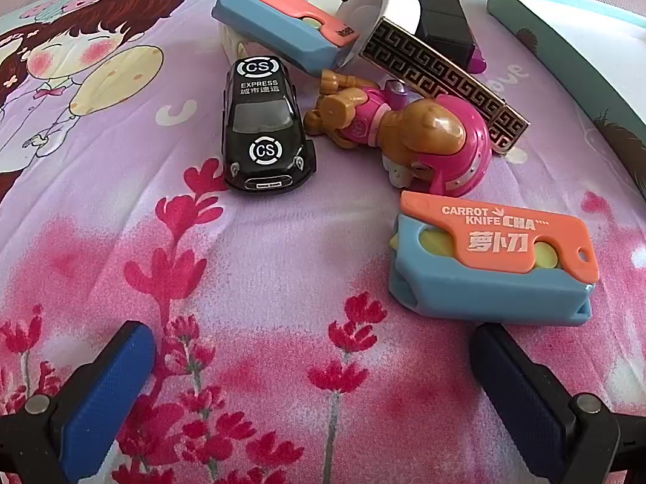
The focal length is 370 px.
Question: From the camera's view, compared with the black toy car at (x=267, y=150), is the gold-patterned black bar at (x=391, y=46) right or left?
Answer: Right.

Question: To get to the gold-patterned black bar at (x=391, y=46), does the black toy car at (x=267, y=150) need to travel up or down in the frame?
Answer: Up.

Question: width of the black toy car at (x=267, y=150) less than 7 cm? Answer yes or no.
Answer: Yes.

